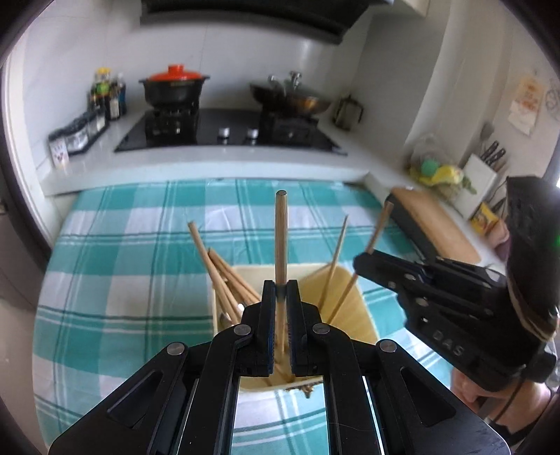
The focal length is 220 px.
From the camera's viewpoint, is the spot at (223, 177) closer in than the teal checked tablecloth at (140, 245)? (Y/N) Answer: N.
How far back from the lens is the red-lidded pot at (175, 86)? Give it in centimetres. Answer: The red-lidded pot at (175, 86) is at a depth of 49.8 cm.
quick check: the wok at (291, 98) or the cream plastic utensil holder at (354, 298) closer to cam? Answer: Between the wok at (291, 98) and the cream plastic utensil holder at (354, 298), the one more in the foreground is the cream plastic utensil holder.
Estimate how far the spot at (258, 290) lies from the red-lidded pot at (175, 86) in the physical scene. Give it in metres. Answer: The real-world distance between the red-lidded pot at (175, 86) and the spot at (258, 290) is approximately 0.647 m.
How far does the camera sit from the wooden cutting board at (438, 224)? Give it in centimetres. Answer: The wooden cutting board at (438, 224) sits 48.9 cm from the camera.
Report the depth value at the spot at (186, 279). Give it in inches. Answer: The distance from the camera to the spot at (186, 279) is 12.9 in.
